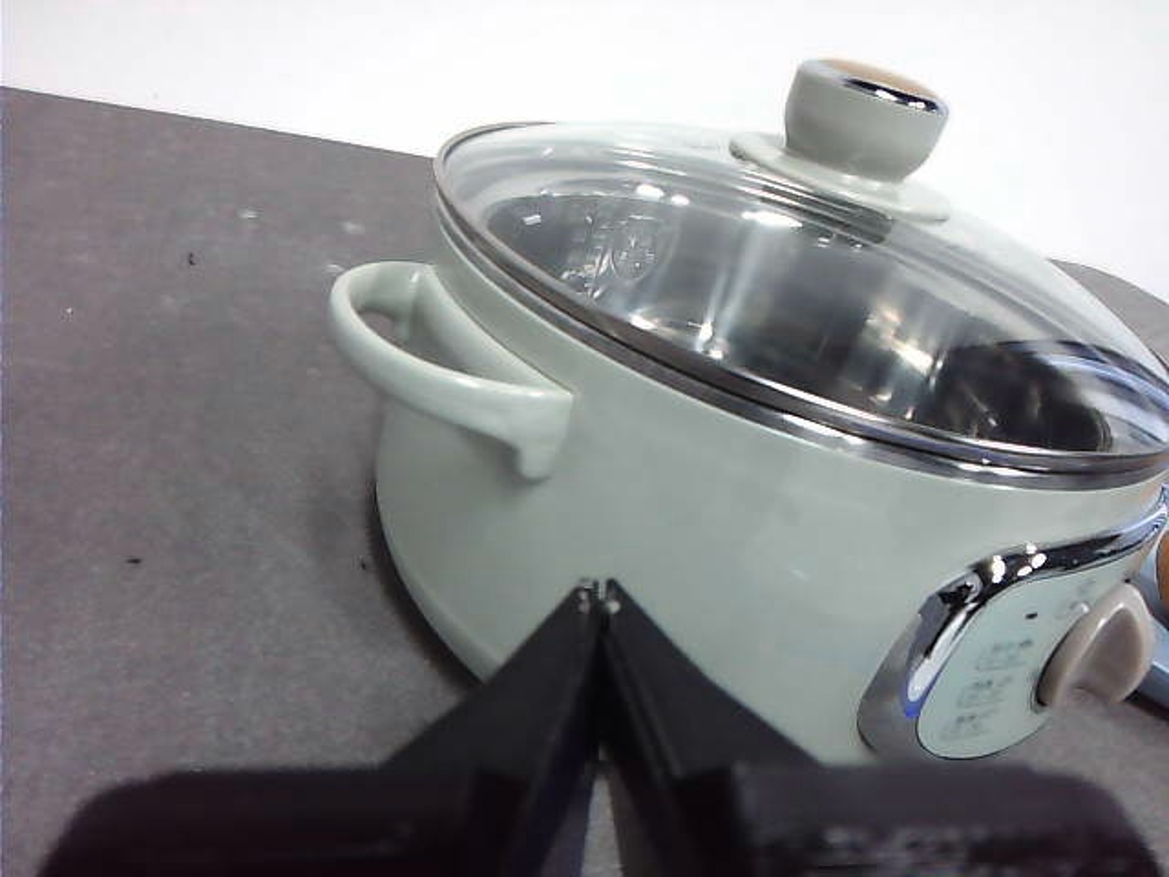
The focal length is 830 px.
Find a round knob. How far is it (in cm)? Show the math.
Location: (863, 119)
Opposite edges: (790, 96), (934, 144)
Size in pixels = sqrt((934 - 790)**2 + (144 - 96)**2) = 152 px
Physical size ~ 4.3 cm
Depth = focal length * physical size / size in pixels = 830 * 4.3 / 152 = 23.5 cm
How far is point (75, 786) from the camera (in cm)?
21.1
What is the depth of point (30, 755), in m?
0.21
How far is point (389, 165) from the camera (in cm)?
68.6
